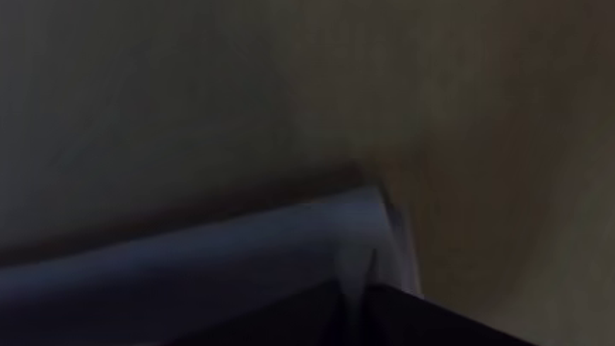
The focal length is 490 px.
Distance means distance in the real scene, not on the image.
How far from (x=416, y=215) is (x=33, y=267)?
138 millimetres

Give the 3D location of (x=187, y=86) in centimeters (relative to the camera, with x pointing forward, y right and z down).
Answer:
(16.8, -4.3, -3.0)

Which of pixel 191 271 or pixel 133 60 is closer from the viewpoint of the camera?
pixel 191 271

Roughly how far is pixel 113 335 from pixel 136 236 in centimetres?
3.5

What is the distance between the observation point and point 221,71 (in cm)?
16.9

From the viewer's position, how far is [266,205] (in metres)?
0.161

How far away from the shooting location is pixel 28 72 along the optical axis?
174 millimetres

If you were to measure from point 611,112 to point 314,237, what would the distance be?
4.81 inches

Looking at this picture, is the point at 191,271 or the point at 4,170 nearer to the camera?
the point at 191,271

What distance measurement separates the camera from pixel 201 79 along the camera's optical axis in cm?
16.8

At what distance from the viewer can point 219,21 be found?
17.2 cm

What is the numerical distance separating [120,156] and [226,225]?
0.163 feet

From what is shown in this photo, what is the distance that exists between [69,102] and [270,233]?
0.096 meters

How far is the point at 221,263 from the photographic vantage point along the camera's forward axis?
0.144 meters

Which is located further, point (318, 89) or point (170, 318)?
point (318, 89)

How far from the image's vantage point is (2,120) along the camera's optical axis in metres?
0.171

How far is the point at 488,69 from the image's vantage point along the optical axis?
164 mm

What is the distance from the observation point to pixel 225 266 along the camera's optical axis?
0.473 ft

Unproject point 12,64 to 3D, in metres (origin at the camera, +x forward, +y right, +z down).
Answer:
(0.175, -0.126, -0.045)

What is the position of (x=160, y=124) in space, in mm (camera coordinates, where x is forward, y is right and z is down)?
(167, -52, -17)

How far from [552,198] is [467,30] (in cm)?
6.9
